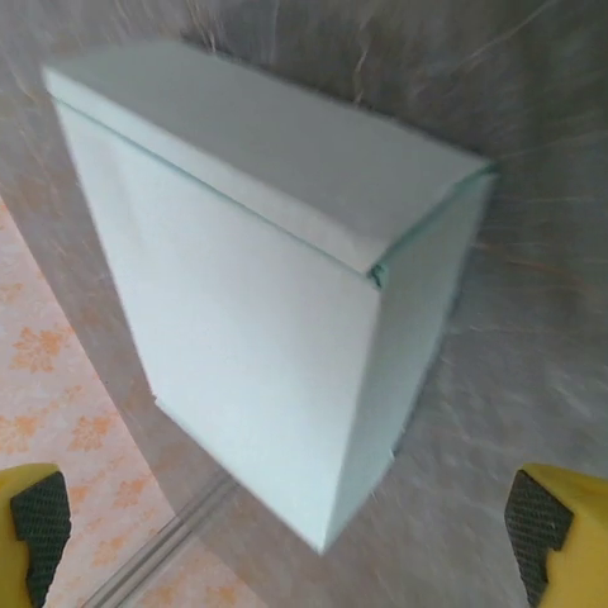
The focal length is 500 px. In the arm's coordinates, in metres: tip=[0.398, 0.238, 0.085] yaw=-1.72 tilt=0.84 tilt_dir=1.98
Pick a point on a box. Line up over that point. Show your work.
Box: at (255, 291)
Going straight down, the gripper lands at: (394, 371)
Gap right in the picture ≈ -0.033 m
Gap up in the picture ≈ 0.010 m
Picture right, in the arm's axes = (cos(yaw), sin(yaw)) = (cos(-1.72), sin(-1.72)) = (-0.149, -0.989)
Picture up, in the arm's axes = (-sin(yaw), cos(yaw)) = (0.989, -0.149)
Move = gap right × picture right + gap up × picture up = -0.033 × (-0.149, -0.989) + 0.010 × (0.989, -0.149) = (0.015, 0.031) m
Goal = tip + move = (0.398, 0.238) + (0.015, 0.031) = (0.413, 0.269) m
Distance to move = √(0.015² + 0.031²) = 0.034 m
Already lined up (within 0.02 m)? 0.034 ≥ 0.02, so no
